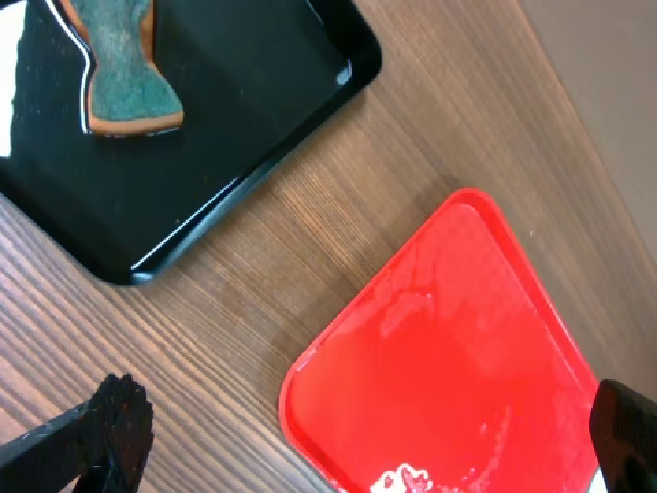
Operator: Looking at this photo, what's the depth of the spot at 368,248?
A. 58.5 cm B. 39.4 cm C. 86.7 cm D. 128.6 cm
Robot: B. 39.4 cm
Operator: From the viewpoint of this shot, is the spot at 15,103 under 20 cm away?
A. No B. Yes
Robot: A. No
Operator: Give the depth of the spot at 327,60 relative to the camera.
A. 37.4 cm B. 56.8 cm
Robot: A. 37.4 cm
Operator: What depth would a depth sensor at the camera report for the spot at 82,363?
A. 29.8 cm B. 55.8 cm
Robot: A. 29.8 cm
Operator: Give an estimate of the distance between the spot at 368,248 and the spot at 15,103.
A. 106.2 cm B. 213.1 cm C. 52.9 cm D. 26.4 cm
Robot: D. 26.4 cm
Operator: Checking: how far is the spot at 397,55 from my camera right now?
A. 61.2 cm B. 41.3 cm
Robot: B. 41.3 cm
